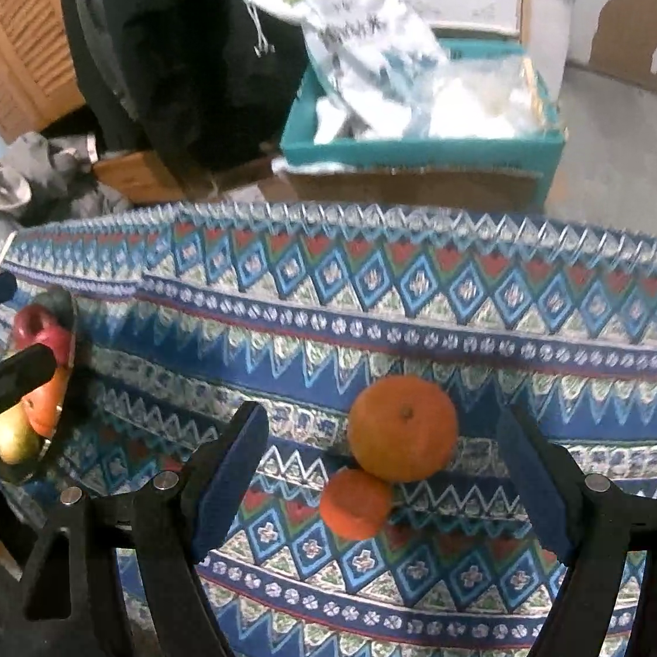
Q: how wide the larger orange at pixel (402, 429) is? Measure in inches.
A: Approximately 2.5 inches
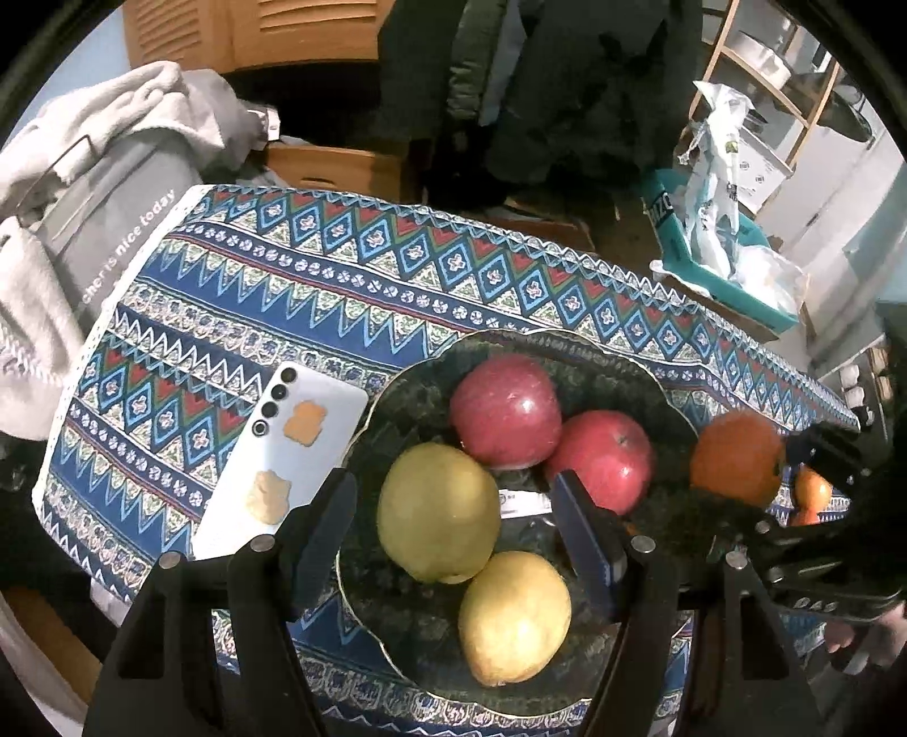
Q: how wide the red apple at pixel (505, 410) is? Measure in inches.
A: Approximately 2.3 inches
